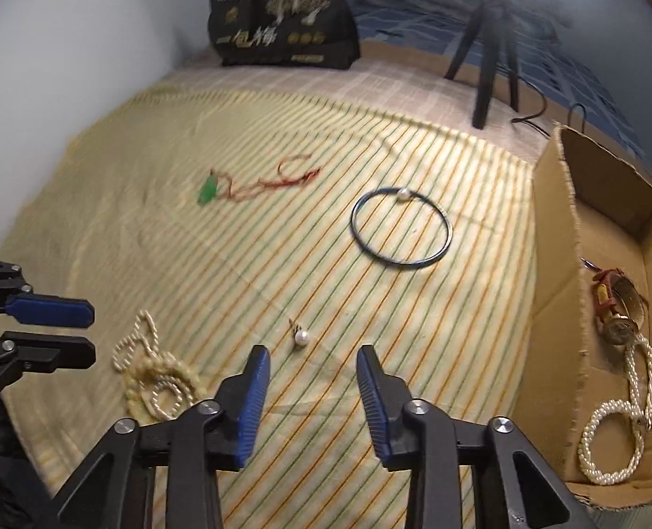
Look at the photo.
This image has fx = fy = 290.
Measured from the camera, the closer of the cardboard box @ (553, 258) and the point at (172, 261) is the cardboard box @ (553, 258).
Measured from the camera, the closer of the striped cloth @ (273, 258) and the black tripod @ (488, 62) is the striped cloth.
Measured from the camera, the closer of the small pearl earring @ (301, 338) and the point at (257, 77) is the small pearl earring @ (301, 338).
